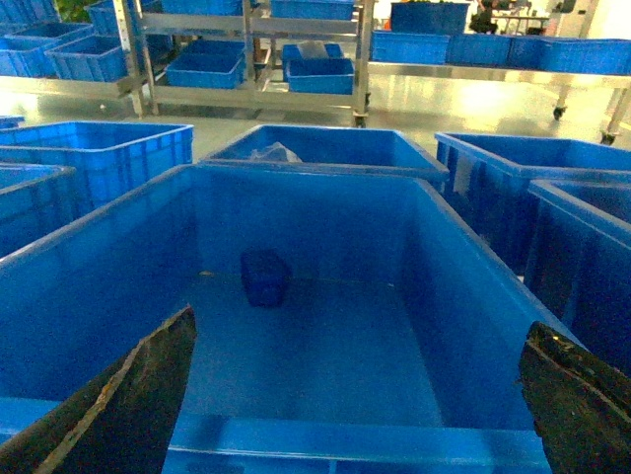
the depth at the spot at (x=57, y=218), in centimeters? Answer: Approximately 46.9 centimeters.
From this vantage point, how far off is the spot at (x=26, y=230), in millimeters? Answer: Around 423 millimeters.
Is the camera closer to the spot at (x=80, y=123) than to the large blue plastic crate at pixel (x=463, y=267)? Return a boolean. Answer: False
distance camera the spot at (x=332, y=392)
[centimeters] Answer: That's 37.6 centimeters.
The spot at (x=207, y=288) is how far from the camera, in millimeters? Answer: It's 528 millimeters away.
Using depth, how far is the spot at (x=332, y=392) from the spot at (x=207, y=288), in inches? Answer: Around 9.3 inches, point to point.
